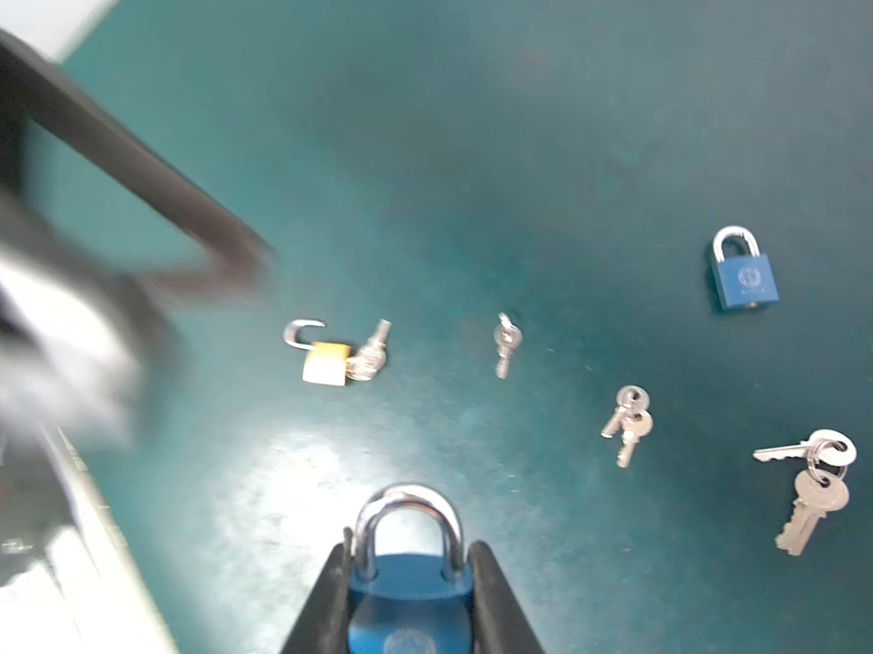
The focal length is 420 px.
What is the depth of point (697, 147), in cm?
25.1
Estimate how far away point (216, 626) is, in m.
0.256
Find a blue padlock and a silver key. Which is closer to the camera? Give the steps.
Blue padlock: pixel (408, 591), depth ≈ 7.6 cm
Silver key: pixel (640, 423), depth ≈ 22.3 cm
Compare the depths: 7.6 < 22.3
Closer: blue padlock
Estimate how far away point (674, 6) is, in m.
0.276
